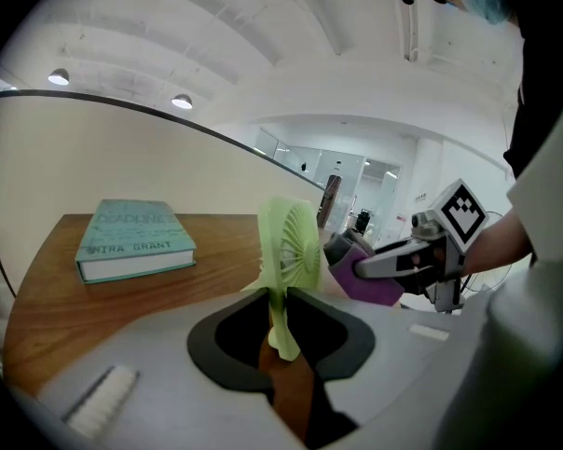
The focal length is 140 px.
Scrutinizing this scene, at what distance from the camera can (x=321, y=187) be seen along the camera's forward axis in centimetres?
122.9

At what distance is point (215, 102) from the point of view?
3258mm

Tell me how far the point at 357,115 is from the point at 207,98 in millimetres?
4680

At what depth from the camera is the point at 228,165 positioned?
453mm

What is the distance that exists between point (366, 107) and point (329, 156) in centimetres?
228.2

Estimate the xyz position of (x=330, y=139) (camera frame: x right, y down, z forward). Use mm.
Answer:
(1337, -2325, 3345)

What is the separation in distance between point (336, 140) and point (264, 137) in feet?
6.492

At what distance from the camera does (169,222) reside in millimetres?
239

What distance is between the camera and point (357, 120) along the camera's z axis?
1573mm

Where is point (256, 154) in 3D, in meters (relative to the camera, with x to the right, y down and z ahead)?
(-0.101, -0.291, 0.533)

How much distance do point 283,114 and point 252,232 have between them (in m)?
2.630

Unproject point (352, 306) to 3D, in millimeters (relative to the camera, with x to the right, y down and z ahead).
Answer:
(44, 51, 75)

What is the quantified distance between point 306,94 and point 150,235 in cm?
286.5

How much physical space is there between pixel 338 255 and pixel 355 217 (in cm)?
430.5

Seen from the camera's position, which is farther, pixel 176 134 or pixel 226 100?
pixel 226 100

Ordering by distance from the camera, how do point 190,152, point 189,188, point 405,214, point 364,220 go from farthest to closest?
point 364,220 → point 405,214 → point 189,188 → point 190,152

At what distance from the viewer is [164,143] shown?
0.871 ft

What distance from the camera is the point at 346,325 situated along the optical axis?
0.060 m

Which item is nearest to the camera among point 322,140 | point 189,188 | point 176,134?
point 176,134

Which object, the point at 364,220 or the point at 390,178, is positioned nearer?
the point at 390,178

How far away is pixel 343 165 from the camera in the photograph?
3464 mm

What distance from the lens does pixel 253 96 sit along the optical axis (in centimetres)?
250.1

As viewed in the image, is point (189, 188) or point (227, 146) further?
point (227, 146)
